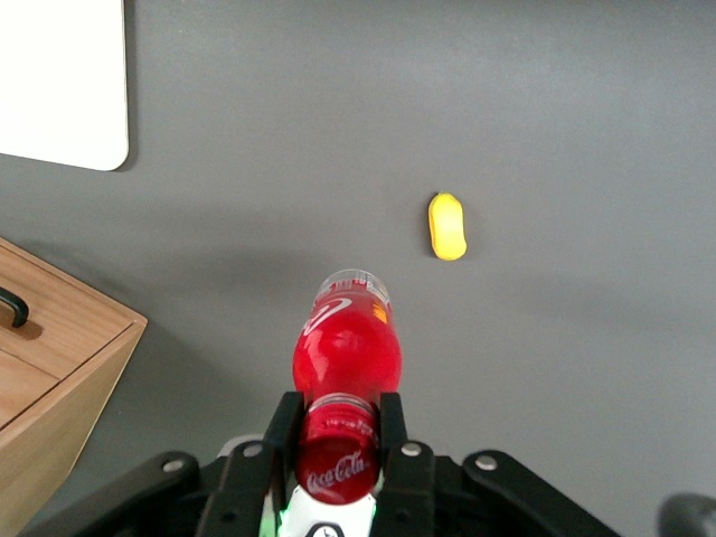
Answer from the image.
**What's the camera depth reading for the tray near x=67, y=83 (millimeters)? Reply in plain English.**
From where the picture was taken, the tray near x=67, y=83 is about 514 millimetres away.

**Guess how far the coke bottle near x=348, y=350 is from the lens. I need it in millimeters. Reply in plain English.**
The range from the camera to the coke bottle near x=348, y=350 is 164 millimetres.

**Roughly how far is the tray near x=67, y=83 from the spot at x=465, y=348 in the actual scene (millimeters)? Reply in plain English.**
Straight-line distance, the tray near x=67, y=83 to the spot at x=465, y=348: 616 millimetres.

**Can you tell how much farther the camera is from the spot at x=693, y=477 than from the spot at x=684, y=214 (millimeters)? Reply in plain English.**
Along the viewing axis, the spot at x=693, y=477 lies beyond the spot at x=684, y=214 by 144 millimetres.

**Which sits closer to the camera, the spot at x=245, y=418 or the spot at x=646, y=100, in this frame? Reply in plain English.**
Looking at the spot at x=245, y=418 and the spot at x=646, y=100, the camera sits closer to the spot at x=646, y=100.

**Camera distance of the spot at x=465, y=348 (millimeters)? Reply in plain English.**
Looking through the camera, the spot at x=465, y=348 is about 620 millimetres away.

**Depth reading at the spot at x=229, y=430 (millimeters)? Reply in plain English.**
Seen from the camera, the spot at x=229, y=430 lies at a depth of 687 millimetres.

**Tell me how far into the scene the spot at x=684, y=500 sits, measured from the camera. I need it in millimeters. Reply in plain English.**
The camera is separated from the spot at x=684, y=500 by 702 millimetres.

